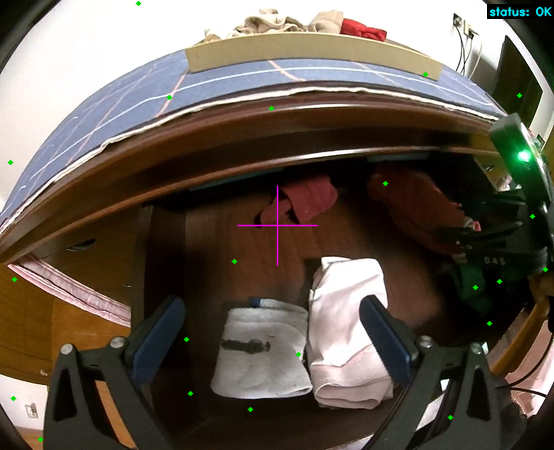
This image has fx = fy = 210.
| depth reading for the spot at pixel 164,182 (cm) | 15 |
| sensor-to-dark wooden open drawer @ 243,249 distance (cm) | 22 |
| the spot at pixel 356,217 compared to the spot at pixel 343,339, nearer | spot at pixel 343,339 |
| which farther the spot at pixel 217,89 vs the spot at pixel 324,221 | spot at pixel 324,221 |
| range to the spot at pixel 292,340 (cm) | 15 |
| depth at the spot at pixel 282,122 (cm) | 12 |
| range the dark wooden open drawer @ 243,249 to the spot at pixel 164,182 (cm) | 11 |
